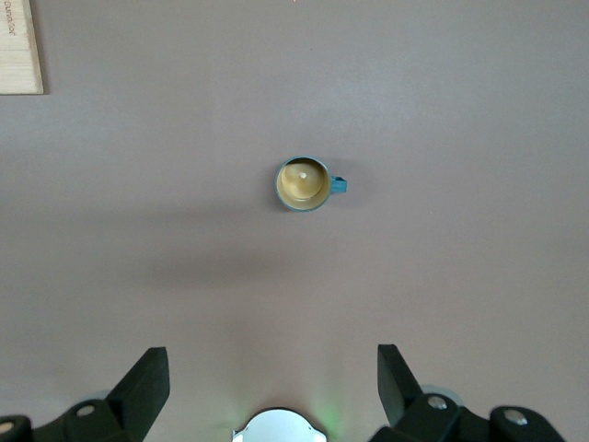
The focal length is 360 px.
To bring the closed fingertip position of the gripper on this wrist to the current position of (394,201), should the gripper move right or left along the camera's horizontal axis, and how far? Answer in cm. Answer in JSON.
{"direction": "right", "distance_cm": 17.9}

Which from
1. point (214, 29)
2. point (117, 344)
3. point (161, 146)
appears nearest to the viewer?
point (214, 29)

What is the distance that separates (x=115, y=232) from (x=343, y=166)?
1.380ft

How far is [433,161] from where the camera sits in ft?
1.965

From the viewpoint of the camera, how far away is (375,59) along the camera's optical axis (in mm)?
566

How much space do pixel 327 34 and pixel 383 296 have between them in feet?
1.494

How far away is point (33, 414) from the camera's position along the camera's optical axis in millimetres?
720

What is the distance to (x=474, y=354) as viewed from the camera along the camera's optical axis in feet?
2.215

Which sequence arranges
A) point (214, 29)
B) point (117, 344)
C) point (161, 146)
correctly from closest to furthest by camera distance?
point (214, 29) → point (161, 146) → point (117, 344)

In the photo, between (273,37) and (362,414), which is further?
(362,414)

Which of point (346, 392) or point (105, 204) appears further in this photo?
point (346, 392)

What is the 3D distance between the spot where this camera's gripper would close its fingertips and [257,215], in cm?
46.9

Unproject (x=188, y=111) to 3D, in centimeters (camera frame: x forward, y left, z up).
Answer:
(58.8, 18.0, 18.3)

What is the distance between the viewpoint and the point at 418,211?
0.618 metres

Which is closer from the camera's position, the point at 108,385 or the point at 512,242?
the point at 512,242

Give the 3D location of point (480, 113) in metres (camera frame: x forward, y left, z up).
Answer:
(0.581, -0.302, 0.179)

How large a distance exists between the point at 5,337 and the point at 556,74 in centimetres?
108.8

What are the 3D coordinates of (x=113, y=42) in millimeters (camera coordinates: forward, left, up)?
(566, 294, 288)

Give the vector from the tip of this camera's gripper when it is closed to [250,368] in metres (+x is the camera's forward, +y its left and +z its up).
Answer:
(0.527, 0.079, -0.225)

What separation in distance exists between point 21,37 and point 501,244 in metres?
0.864

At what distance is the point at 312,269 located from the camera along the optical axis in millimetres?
644

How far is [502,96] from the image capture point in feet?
1.884

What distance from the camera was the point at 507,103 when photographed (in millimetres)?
577

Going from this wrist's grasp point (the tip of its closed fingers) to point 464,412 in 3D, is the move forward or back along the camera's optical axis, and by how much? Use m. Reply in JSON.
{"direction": "back", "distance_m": 0.059}

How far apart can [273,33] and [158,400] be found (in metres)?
0.560

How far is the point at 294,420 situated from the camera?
0.693m

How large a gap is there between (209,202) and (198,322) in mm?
233
